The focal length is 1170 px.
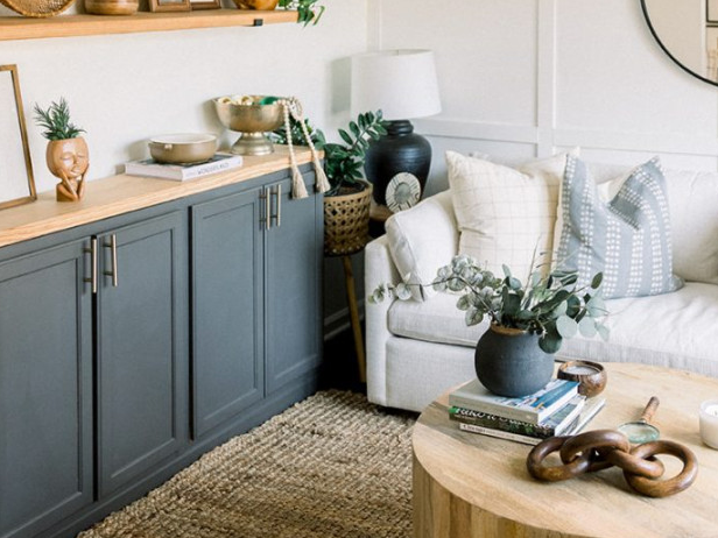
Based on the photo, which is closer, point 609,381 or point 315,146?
point 609,381

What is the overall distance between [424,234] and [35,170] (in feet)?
4.25

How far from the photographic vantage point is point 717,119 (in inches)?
172

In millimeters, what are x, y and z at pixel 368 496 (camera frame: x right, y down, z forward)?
(30, 661, 3460)

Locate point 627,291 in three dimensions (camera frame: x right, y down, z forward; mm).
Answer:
(885, 74, 3842)

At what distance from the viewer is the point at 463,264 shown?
276 cm

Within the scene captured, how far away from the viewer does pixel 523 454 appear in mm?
2608

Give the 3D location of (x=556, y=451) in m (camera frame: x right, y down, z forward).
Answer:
(0.42, 0.39, 2.52)

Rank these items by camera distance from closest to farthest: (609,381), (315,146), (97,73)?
(609,381) → (97,73) → (315,146)

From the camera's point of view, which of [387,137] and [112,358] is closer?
[112,358]

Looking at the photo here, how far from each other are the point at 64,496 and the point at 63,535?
4.2 inches

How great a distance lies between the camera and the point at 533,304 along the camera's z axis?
271 cm

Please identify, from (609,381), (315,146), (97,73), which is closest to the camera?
(609,381)

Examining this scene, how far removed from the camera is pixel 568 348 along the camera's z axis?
3659 millimetres

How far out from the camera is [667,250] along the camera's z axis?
12.8 feet

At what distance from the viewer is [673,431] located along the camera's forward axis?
2.71 metres

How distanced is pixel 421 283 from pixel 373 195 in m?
0.92

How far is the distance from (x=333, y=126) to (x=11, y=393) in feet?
7.65

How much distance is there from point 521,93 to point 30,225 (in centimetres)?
243

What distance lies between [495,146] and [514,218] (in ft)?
3.06

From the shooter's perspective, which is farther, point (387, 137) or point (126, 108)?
point (387, 137)

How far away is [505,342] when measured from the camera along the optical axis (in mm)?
2700

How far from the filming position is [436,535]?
8.13ft
